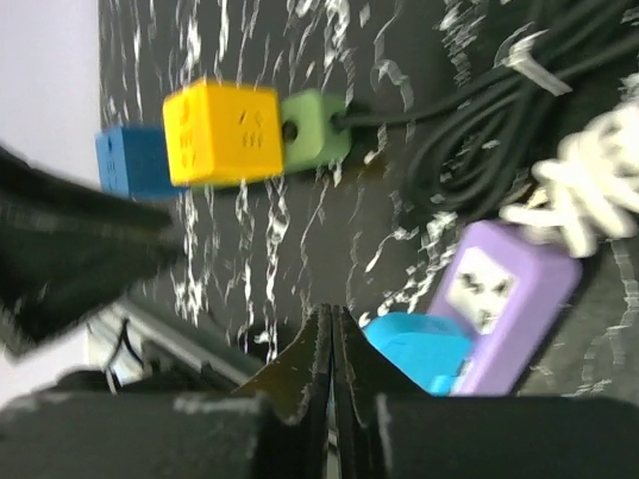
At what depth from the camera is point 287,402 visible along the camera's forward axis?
76 mm

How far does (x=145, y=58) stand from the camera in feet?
1.790

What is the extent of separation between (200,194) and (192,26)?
165 millimetres

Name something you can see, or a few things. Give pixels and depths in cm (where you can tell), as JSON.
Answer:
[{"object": "blue plug", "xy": [421, 347], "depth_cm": 21.8}, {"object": "bundled black cable", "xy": [511, 107]}, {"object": "strip", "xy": [509, 296], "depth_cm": 21.9}, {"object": "white coiled cable", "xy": [630, 186]}]

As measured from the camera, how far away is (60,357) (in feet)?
2.427

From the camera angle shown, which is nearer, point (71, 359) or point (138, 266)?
point (138, 266)

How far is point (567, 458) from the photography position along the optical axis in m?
0.031

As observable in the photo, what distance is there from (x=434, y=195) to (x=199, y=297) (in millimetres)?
318

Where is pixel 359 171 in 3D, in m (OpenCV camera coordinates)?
(0.029, -0.048, 0.332)

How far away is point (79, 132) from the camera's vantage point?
0.686m

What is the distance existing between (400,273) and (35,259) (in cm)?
21.0

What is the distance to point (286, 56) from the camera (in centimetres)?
37.7

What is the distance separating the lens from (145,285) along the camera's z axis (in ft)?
1.963

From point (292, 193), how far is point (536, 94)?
0.689ft

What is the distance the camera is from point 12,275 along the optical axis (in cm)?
20.8

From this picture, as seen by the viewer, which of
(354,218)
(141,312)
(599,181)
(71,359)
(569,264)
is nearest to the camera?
(599,181)

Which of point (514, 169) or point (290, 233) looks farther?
point (290, 233)

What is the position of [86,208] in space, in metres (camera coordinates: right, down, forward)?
(-0.131, -0.017, 0.267)
